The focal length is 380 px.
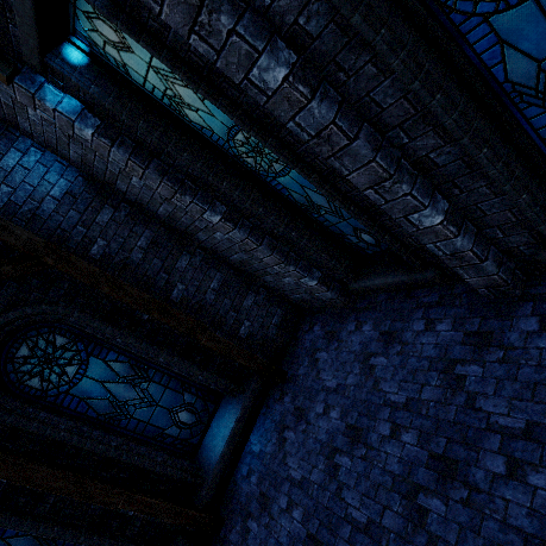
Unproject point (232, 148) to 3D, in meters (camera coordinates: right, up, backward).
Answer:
(-0.50, 1.57, -5.03)

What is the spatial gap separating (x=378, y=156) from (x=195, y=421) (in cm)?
610

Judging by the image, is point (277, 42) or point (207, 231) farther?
point (207, 231)

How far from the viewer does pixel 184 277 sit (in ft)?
23.8

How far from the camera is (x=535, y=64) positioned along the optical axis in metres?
2.63

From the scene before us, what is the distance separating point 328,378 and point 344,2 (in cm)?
515

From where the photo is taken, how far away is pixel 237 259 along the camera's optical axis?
7.31 meters

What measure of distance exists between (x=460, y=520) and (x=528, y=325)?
2.10 m

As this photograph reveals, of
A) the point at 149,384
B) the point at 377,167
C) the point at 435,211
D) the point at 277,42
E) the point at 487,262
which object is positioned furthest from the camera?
the point at 149,384

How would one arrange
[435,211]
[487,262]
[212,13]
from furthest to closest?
[487,262] → [435,211] → [212,13]

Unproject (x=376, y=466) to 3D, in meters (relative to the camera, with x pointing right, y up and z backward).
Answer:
(1.29, -2.43, -4.50)

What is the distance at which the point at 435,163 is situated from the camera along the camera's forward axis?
3.44 meters

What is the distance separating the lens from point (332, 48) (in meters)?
2.95

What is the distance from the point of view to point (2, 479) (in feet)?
18.2

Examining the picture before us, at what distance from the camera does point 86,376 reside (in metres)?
6.63

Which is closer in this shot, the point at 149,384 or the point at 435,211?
the point at 435,211

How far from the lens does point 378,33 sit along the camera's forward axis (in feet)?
8.57

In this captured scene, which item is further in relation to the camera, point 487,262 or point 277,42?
point 487,262

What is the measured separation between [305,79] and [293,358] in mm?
5572

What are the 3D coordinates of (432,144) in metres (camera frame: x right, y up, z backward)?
(1.37, 1.08, -3.28)

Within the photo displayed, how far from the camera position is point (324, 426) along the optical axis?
5715 mm

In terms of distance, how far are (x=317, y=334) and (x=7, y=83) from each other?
5.83m

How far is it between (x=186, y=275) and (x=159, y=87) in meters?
3.43
